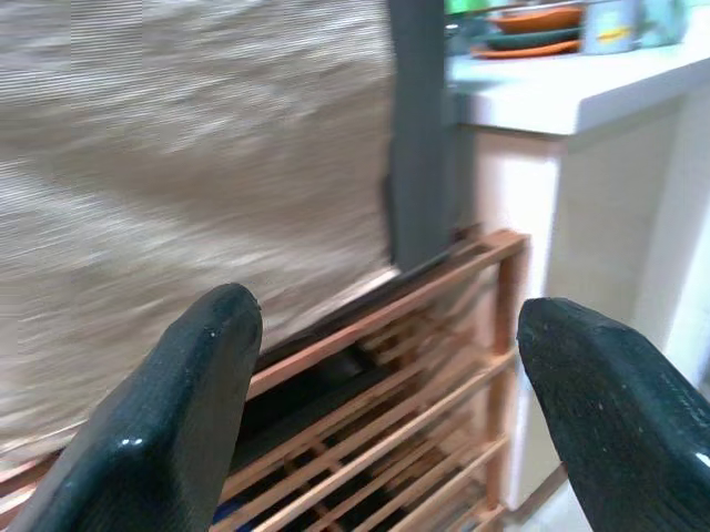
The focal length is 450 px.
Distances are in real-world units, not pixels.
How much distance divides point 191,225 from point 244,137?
0.242ft

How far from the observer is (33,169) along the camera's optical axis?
0.259 metres

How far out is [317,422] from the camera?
20.08 inches

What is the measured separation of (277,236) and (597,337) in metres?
0.324

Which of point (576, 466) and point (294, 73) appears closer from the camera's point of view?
point (576, 466)

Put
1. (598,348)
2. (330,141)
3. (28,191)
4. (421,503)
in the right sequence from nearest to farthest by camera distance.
(598,348) < (28,191) < (330,141) < (421,503)

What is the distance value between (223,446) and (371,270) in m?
0.378

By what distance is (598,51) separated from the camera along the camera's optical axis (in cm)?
86.0

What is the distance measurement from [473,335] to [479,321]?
0.097 feet

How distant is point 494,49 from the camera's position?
2.960 feet

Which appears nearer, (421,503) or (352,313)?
(352,313)

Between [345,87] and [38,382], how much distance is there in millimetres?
306

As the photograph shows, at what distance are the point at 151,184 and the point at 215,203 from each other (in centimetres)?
4.7

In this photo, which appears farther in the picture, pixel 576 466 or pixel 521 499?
pixel 521 499

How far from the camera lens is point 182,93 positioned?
0.290 metres

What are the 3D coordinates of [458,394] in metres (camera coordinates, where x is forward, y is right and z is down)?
(0.642, 0.142, 0.182)

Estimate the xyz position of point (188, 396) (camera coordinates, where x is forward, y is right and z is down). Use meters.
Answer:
(0.063, -0.024, 0.018)

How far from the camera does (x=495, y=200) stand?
0.549 meters

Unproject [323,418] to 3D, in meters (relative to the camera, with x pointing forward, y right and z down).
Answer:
(0.519, -0.041, 0.175)

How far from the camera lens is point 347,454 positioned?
21.85 inches

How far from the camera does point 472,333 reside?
2.106 ft

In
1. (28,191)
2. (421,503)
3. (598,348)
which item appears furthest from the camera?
(421,503)

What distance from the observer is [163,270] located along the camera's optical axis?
32.3cm
